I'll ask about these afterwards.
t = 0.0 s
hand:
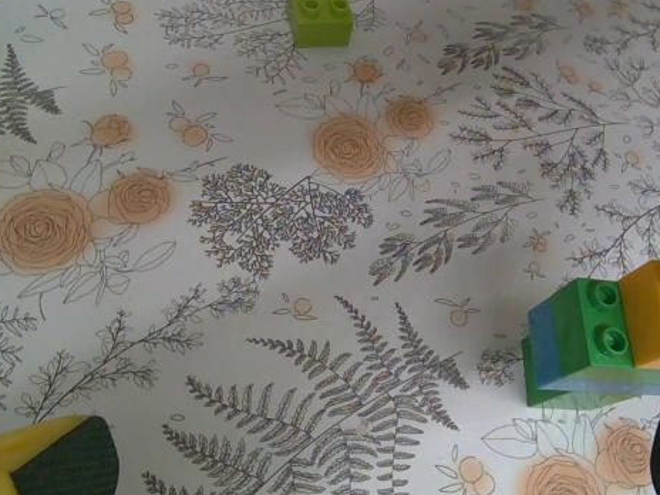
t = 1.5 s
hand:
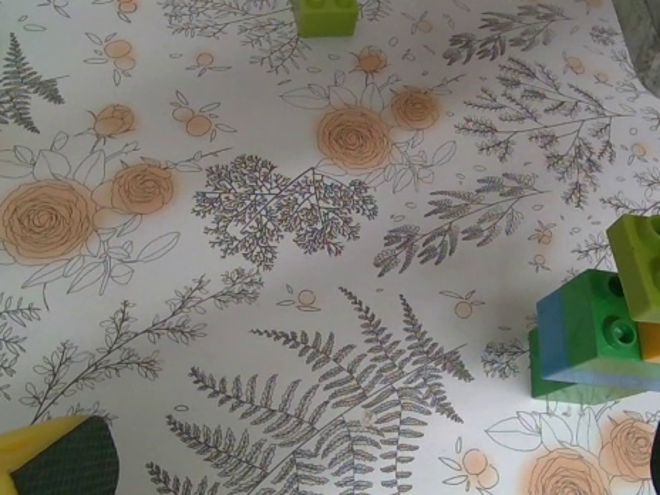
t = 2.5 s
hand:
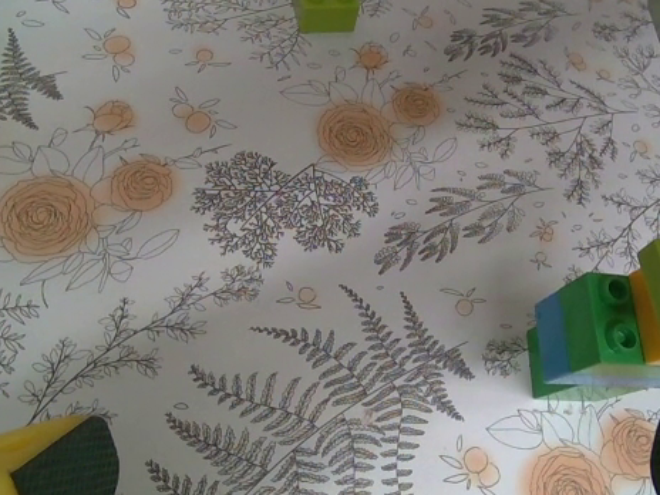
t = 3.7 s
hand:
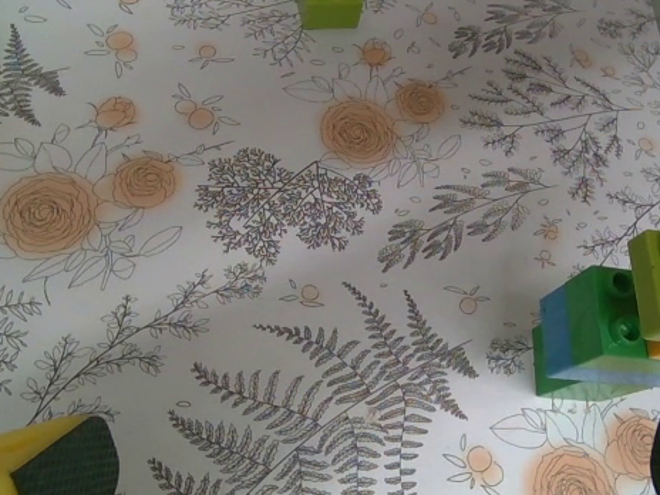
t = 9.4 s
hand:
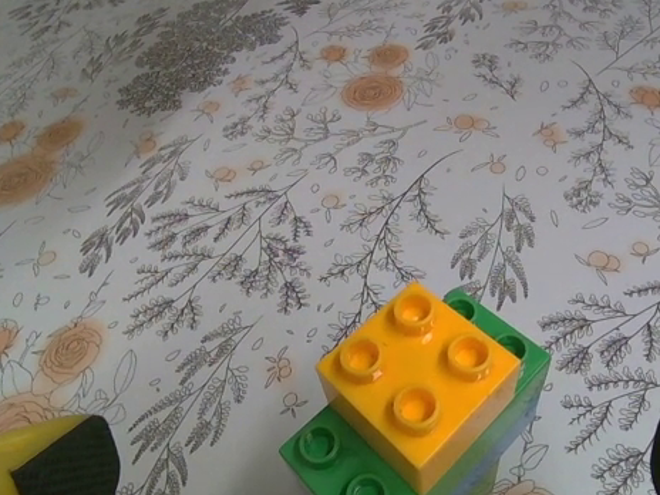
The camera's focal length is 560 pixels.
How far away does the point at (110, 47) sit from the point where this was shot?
44cm

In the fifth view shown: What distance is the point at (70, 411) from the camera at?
23cm

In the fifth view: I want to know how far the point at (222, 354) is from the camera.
24cm

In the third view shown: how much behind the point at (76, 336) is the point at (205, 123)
5cm

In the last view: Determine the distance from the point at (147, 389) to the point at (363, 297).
10cm

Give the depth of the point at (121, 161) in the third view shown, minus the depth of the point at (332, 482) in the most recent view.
14cm

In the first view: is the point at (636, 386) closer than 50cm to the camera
yep

